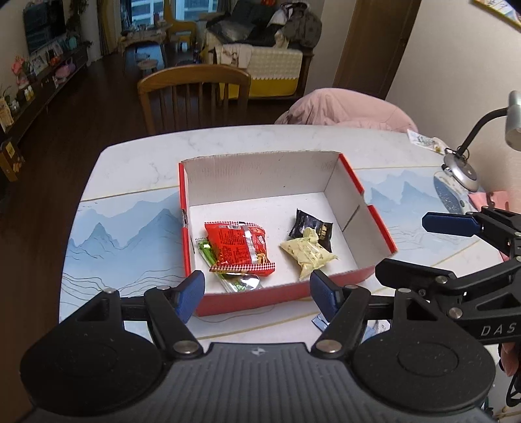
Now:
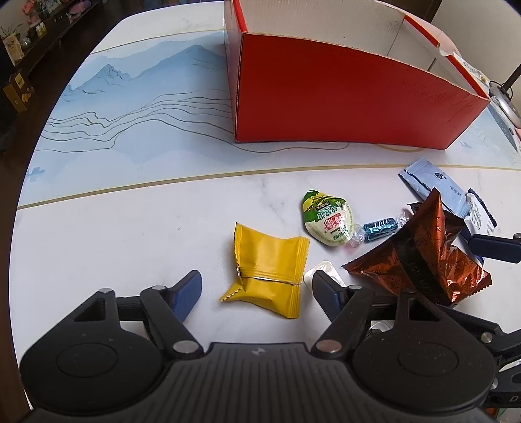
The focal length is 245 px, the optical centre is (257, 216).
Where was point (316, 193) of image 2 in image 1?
hidden
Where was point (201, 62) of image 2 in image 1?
[170, 235]
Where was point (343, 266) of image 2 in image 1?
hidden
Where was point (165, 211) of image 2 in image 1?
hidden
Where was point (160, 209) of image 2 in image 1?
hidden
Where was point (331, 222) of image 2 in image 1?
hidden
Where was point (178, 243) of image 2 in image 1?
hidden
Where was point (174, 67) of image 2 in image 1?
[151, 239]
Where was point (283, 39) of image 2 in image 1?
[211, 295]
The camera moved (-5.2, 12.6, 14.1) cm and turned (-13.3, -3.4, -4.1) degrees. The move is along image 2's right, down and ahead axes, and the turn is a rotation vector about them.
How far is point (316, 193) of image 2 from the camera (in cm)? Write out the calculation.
In image 1: hidden, so can't triangulate
Depth by eye ~ 19.3 cm
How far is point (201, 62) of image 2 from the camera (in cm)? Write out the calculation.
In image 1: (170, 235)
Lens distortion: too large to triangulate
Depth by eye ~ 26.3 cm
